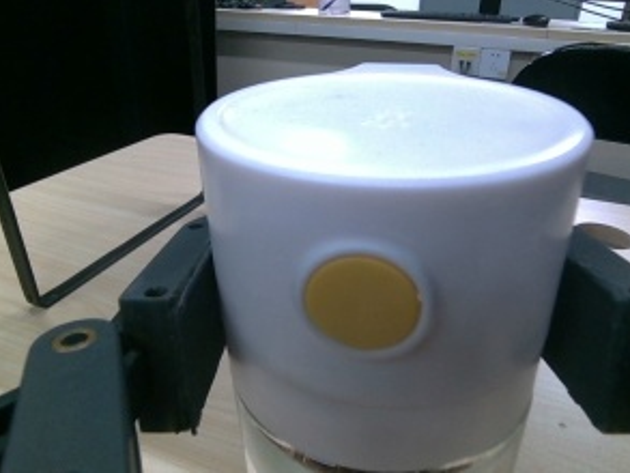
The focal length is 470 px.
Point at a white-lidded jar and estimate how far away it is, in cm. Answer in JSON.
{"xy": [394, 170], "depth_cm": 5.4}
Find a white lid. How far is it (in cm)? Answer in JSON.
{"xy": [375, 123], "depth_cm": 6.8}
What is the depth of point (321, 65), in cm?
157.8
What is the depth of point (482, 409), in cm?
7.0
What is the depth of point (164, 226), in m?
0.41
